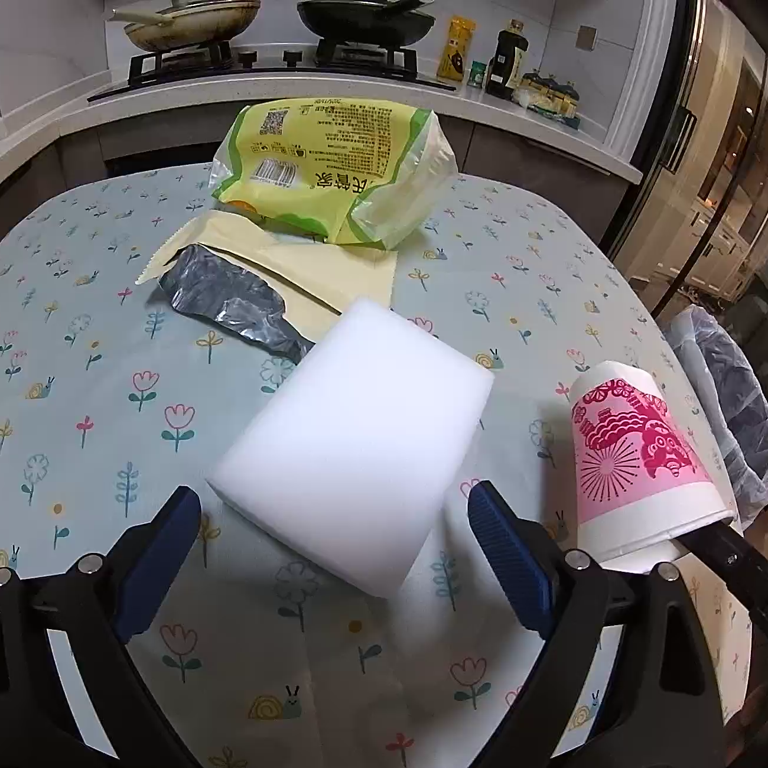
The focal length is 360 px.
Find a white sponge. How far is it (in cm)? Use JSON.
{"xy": [354, 443], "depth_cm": 11.5}
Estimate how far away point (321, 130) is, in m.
0.185
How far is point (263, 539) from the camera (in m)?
0.129
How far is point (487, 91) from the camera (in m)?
0.693
